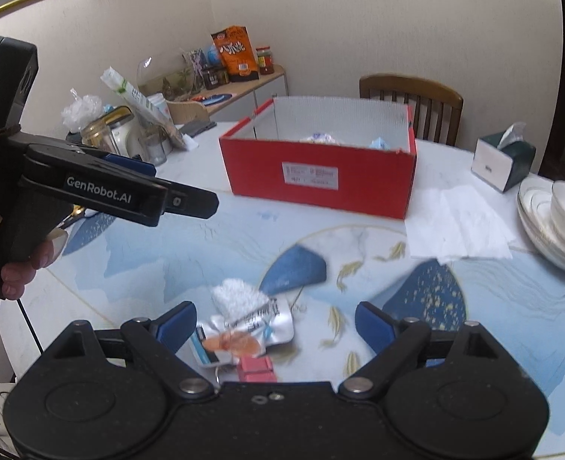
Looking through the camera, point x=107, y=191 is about 110 mm away.
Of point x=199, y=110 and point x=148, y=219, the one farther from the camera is point x=199, y=110.
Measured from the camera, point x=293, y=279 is 326 mm away.
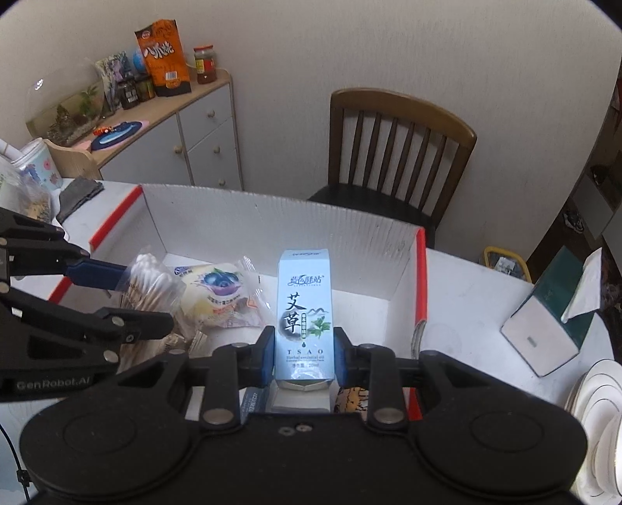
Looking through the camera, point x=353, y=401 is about 198 mm away.
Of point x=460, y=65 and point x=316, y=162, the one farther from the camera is point x=316, y=162.
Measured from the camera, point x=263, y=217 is 256 mm away.
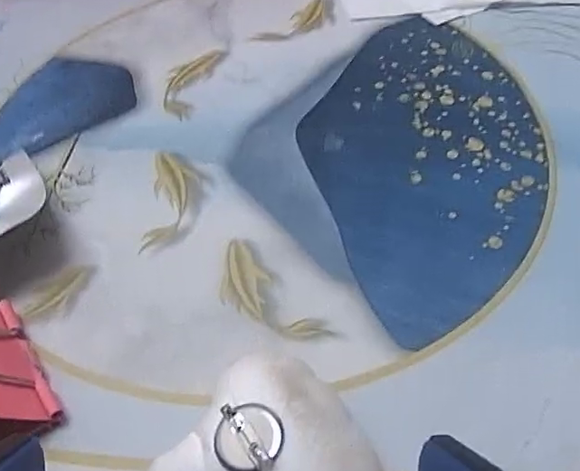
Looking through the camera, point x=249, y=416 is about 163 mm away.
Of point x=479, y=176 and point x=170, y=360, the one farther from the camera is point x=479, y=176.
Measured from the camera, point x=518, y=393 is 191 mm away.
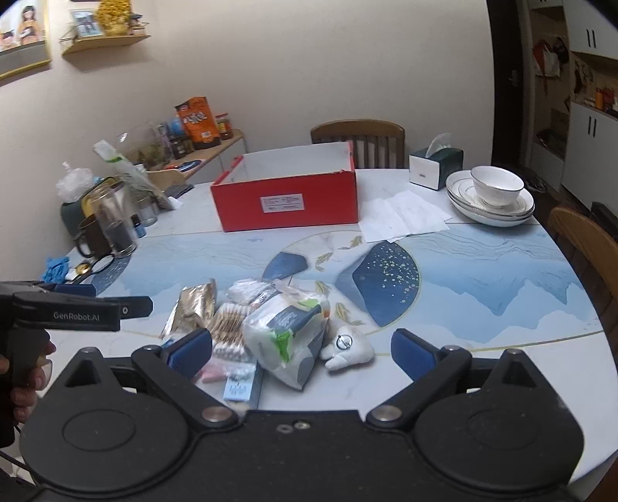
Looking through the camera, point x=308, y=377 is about 307 mm away.
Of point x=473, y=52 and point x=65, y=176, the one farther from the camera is point x=473, y=52.
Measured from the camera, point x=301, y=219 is 555 mm away.
